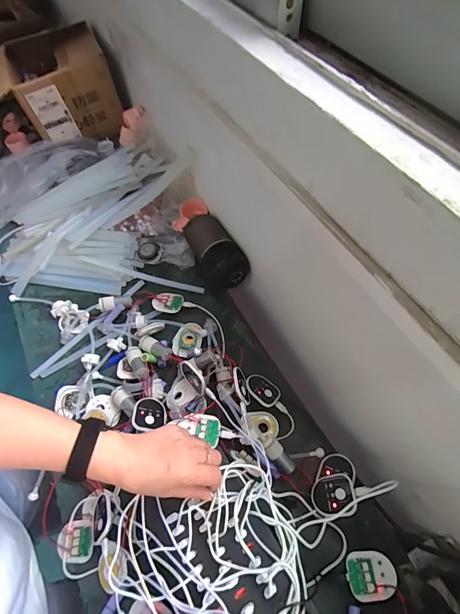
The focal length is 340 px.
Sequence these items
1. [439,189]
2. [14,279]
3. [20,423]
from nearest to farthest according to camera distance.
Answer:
[439,189]
[20,423]
[14,279]

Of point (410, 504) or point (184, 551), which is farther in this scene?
point (410, 504)

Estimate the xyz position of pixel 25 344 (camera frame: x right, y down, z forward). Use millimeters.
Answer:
(-411, 76, 681)

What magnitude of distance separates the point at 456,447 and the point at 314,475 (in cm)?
20.2

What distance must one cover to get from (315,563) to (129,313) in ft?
1.618

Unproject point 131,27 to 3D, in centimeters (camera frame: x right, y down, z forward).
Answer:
(-23.1, -65.2, 79.1)

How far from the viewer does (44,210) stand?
0.820m

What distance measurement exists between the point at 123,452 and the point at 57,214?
0.643 meters

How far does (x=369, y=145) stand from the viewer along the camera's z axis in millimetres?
287

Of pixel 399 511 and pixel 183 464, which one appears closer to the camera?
pixel 183 464

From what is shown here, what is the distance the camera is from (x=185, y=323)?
65.0 centimetres

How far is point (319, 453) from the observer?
513 mm

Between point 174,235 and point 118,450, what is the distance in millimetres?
508

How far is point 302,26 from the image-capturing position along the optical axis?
39.7cm

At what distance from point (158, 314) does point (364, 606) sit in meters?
0.536

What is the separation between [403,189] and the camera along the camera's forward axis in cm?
27.5

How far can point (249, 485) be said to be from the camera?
0.415m

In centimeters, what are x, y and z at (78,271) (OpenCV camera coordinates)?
(-32.7, -7.6, 73.0)

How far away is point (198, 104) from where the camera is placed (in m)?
0.569

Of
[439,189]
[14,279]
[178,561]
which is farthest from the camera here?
[14,279]

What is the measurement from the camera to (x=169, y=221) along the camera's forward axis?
771mm

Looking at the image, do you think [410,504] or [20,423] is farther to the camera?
[410,504]

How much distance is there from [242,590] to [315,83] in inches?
21.76
